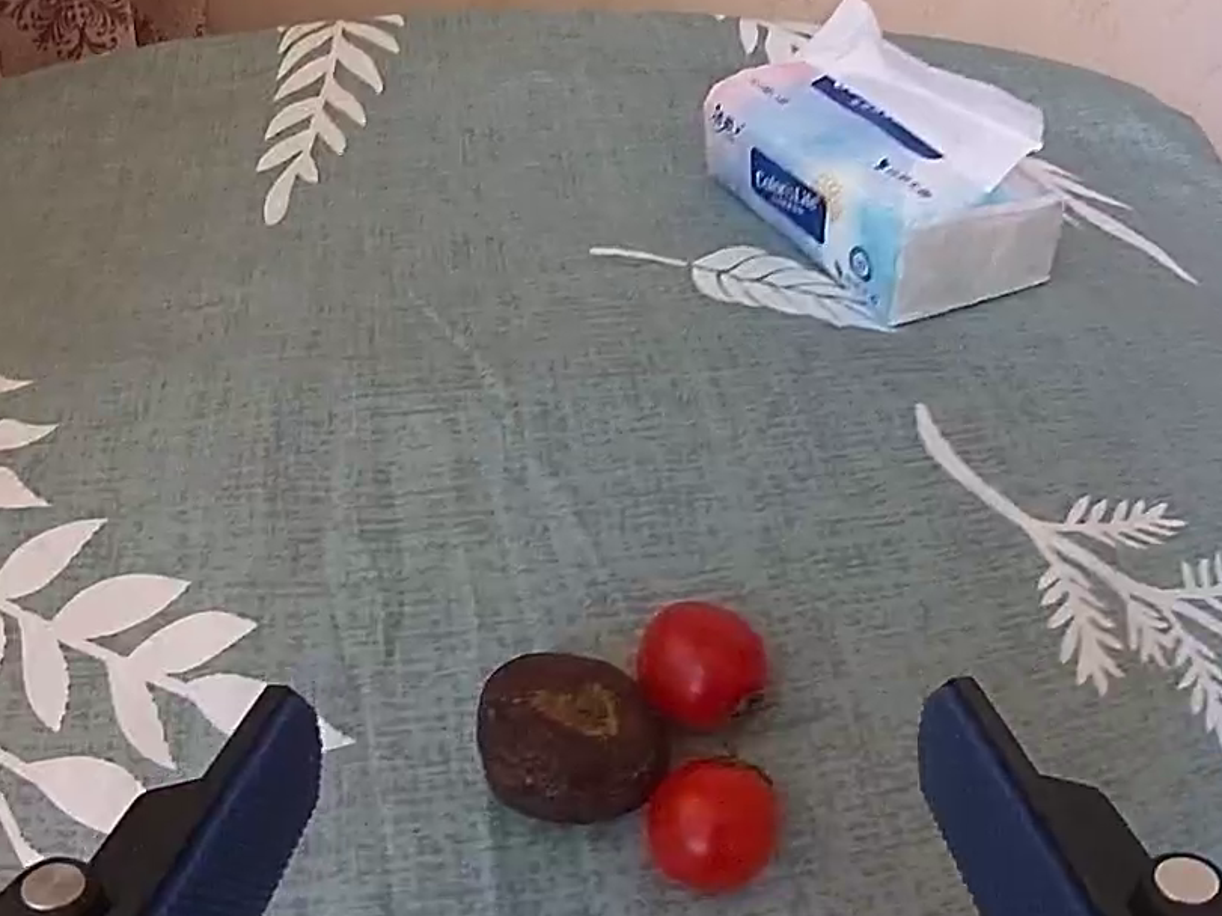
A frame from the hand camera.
1. Which side of the image, right or left, is nearer to the tissue box near x=850, y=183?
A. right
B. left
A
2. For a close-range photo scan at the same distance, which of the small red fruit near x=707, y=815 or the tissue box near x=850, y=183 would take more shots to cover completely?
A. the small red fruit
B. the tissue box
B
3. Starting at the middle of the photo, does the path to the tissue box near x=850, y=183 head away from or towards the right border?
A. towards
B. away from
A
4. Holding which one near the lens would still let the robot see more of the scene, the small red fruit near x=707, y=815 or the tissue box near x=850, y=183?
A. the tissue box
B. the small red fruit
B
